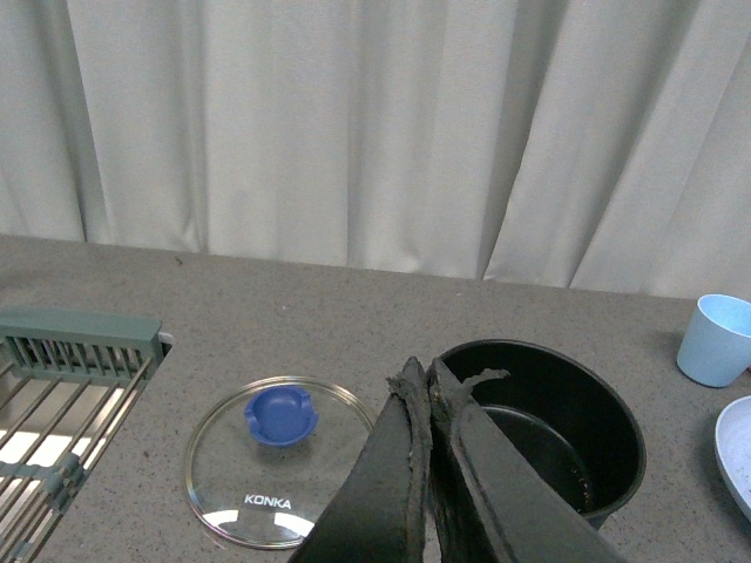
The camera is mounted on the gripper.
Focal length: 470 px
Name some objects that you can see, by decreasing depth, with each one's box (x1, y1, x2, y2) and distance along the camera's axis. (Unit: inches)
white curtain: [0, 0, 751, 298], 22.6 in
green dish rack: [0, 306, 167, 562], 22.4 in
blue cup: [677, 294, 751, 387], 19.6 in
white plate: [715, 396, 751, 521], 17.7 in
black pot: [441, 340, 645, 529], 16.7 in
glass pot lid: [184, 375, 374, 549], 15.9 in

